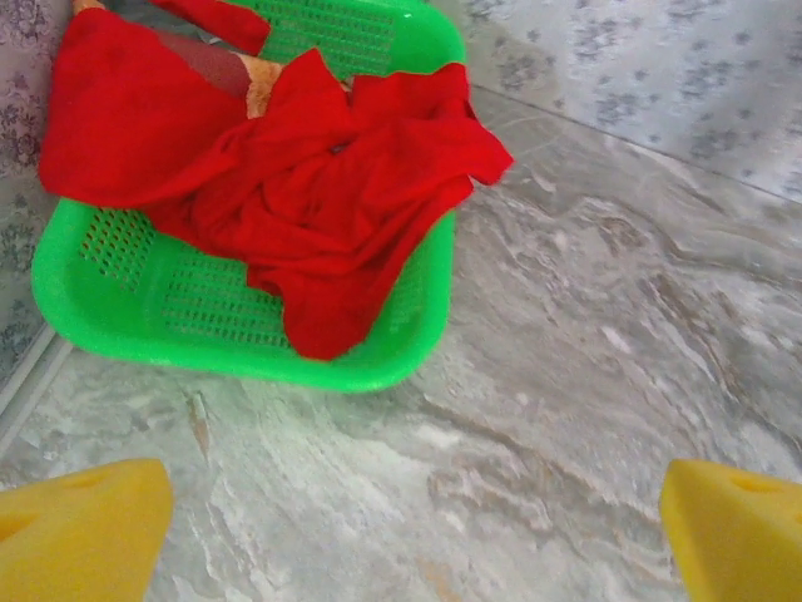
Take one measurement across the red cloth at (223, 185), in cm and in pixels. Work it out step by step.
Real span ≈ 27.0 cm
Edge pixels: (43, 158), (438, 219)
Span in pixels = √((438 − 43)² + (219 − 158)²) = 400 px
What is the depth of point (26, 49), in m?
0.325
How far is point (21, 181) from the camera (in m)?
0.355
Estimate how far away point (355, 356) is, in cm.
40.0
